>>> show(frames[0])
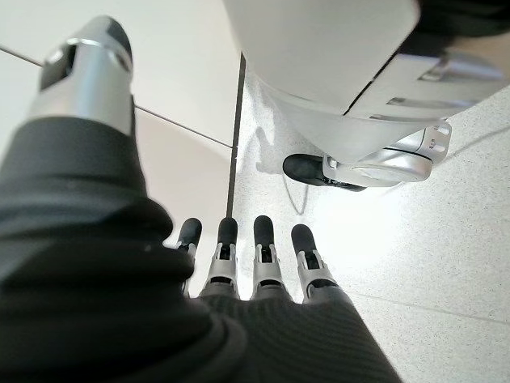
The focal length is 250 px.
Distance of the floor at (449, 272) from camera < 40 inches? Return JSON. {"answer": true}
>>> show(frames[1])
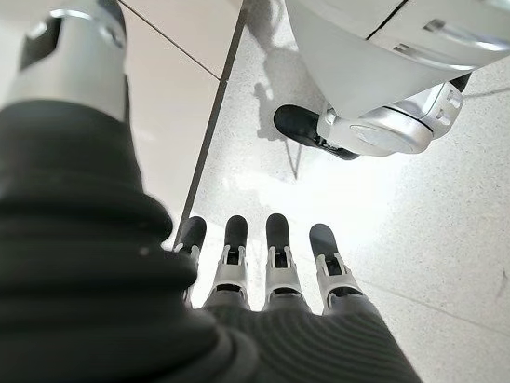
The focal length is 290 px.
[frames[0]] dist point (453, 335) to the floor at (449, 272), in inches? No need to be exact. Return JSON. {"answer_in": 5}
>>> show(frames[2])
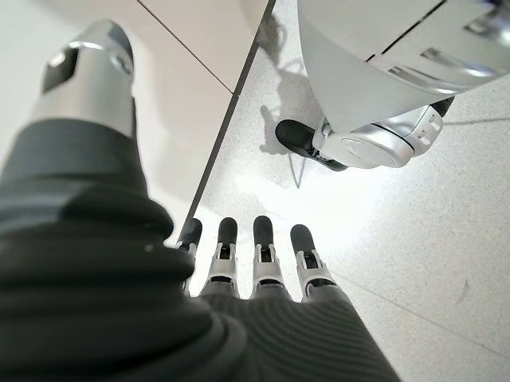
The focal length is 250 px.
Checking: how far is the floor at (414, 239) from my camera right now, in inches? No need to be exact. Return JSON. {"answer_in": 23}
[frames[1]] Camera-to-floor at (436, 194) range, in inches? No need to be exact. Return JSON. {"answer_in": 23}
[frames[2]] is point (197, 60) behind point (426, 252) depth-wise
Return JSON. {"answer": false}
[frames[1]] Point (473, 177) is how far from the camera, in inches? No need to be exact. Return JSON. {"answer_in": 23}
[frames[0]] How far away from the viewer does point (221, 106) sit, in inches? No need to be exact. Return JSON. {"answer_in": 19}
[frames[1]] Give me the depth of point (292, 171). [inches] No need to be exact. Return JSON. {"answer_in": 24}
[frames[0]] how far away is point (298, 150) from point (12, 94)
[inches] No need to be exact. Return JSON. {"answer_in": 21}
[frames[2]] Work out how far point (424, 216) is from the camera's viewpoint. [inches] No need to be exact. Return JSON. {"answer_in": 23}
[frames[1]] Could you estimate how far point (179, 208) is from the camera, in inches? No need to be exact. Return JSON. {"answer_in": 22}
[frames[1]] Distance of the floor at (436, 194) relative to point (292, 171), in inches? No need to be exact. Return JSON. {"answer_in": 11}
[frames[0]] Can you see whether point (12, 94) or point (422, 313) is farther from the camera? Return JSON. {"answer": "point (422, 313)"}
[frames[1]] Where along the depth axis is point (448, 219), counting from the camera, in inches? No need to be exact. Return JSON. {"answer_in": 24}
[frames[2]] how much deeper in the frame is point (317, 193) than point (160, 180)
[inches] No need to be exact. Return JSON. {"answer_in": 7}
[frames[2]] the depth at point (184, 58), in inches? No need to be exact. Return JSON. {"answer_in": 14}
